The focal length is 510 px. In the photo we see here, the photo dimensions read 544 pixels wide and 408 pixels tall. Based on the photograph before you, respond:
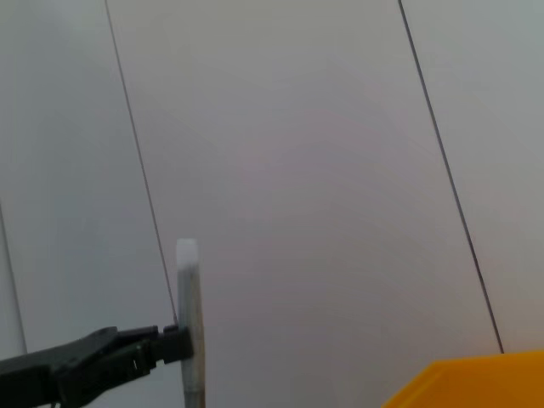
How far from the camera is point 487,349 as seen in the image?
1.566ft

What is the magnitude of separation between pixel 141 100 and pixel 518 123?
18.64 inches

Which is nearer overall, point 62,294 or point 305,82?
point 305,82

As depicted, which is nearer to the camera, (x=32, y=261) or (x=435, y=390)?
(x=435, y=390)

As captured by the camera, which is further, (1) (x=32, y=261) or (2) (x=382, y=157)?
(1) (x=32, y=261)

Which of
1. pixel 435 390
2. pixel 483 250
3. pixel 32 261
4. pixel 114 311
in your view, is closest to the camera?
pixel 435 390

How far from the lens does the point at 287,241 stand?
23.08 inches

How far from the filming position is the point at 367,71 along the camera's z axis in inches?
20.79

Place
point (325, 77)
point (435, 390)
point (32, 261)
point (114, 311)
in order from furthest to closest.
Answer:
point (32, 261)
point (114, 311)
point (325, 77)
point (435, 390)

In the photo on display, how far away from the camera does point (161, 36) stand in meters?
0.680

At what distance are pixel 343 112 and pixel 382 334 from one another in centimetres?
23.4

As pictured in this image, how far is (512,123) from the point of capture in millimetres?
461

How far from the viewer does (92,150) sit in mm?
762

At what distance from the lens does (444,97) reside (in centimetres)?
49.2

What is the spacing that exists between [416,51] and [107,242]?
1.637 ft

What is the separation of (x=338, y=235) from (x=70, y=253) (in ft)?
1.523

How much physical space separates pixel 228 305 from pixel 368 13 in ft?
1.219

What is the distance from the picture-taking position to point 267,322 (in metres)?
0.606

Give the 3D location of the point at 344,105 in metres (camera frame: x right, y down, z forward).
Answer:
(0.070, -0.105, 0.542)

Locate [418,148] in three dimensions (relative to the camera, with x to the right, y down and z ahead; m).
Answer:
(0.137, -0.055, 0.503)

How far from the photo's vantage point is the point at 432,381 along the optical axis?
1.388 ft

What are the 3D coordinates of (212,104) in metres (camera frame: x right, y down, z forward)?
(-0.081, -0.125, 0.638)

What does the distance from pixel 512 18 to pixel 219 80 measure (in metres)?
0.327
